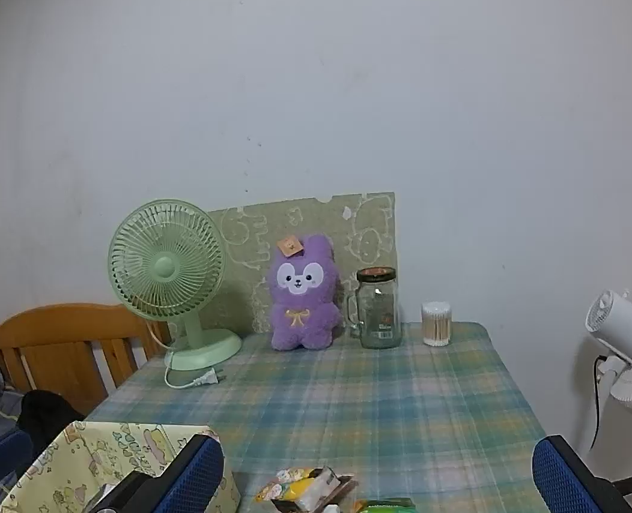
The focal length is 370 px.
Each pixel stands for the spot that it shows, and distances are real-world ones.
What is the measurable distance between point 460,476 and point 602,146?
2.488 feet

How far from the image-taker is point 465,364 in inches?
21.73

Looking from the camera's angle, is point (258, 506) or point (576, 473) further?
point (258, 506)

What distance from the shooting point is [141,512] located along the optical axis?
0.208 ft

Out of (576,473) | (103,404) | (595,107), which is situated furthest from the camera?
(595,107)

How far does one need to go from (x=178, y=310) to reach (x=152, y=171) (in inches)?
14.47

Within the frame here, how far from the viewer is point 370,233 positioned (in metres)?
0.749

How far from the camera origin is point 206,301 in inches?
25.95

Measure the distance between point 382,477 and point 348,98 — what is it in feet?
2.199

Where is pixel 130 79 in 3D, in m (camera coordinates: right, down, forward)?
(-0.471, -0.459, 0.766)

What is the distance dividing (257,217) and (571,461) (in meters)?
0.750

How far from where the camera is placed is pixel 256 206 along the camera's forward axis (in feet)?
2.552

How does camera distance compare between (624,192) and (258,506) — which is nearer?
(258,506)

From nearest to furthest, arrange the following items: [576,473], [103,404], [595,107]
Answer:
[576,473], [103,404], [595,107]

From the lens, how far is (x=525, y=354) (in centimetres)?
72.8

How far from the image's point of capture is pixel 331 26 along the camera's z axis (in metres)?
0.681

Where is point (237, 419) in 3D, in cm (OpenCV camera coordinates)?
(-11.9, 22.4, 48.2)

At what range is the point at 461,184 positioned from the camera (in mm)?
699

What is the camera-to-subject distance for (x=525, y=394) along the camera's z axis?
2.431 feet

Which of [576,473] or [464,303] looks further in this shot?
[464,303]

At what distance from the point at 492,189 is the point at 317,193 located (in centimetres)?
35.5

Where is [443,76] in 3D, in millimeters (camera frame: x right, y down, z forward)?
(238, -382, 666)

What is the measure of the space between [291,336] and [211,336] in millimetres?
197
